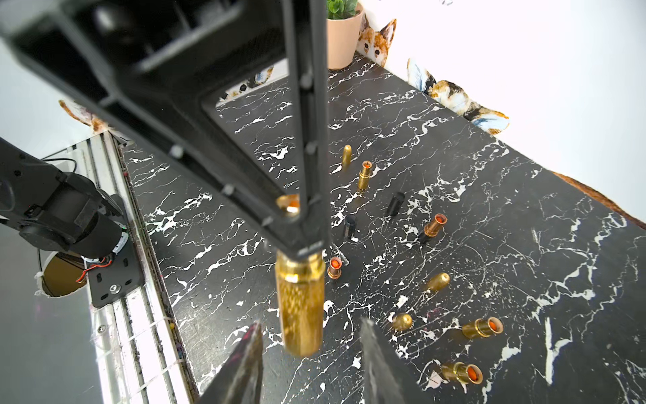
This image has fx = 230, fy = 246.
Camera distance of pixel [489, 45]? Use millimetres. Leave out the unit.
458
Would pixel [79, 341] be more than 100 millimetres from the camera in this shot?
yes
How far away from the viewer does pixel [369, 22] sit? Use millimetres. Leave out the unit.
652
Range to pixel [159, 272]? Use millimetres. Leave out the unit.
382
